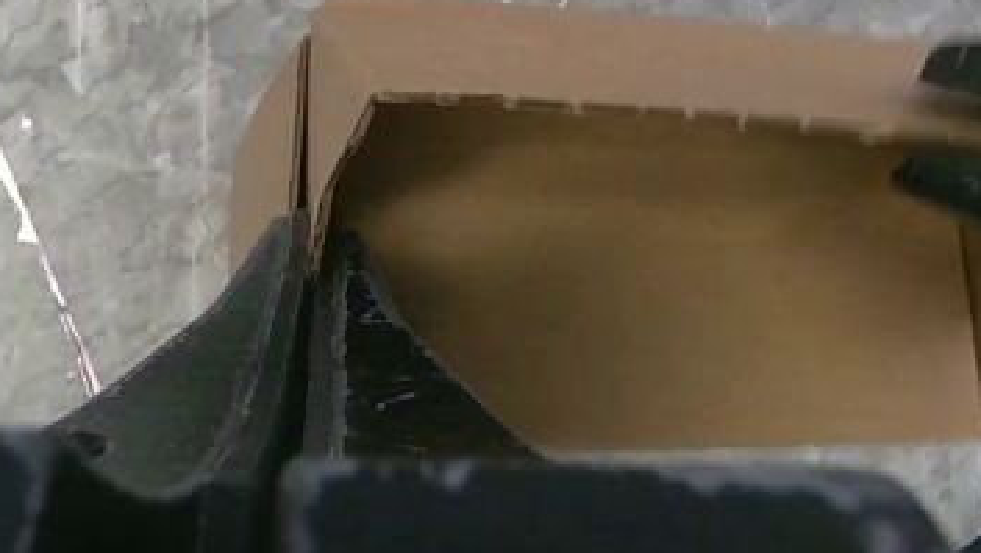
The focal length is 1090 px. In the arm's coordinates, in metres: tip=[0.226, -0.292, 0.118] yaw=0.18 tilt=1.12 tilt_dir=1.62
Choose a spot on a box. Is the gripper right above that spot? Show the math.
Box: pixel (637, 223)
Going straight down, the gripper lands at: (218, 295)
Gap right in the picture ≈ 0.050 m
Gap up in the picture ≈ 0.006 m
Picture right, in the arm's axes = (cos(yaw), sin(yaw)) = (cos(0.18), sin(0.18)) = (0.984, 0.179)
Picture up, in the arm's axes = (-sin(yaw), cos(yaw)) = (-0.179, 0.984)
Move = gap right * picture right + gap up * picture up = 0.050 * (0.984, 0.179) + 0.006 * (-0.179, 0.984) = (0.048, 0.015) m
Target = tip + move = (0.226, -0.292) + (0.048, 0.015) = (0.274, -0.277) m
Distance to move = sqrt(0.048^2 + 0.015^2) = 0.050 m
Lined up (within 0.02 m)? 0.050 >= 0.02, so no
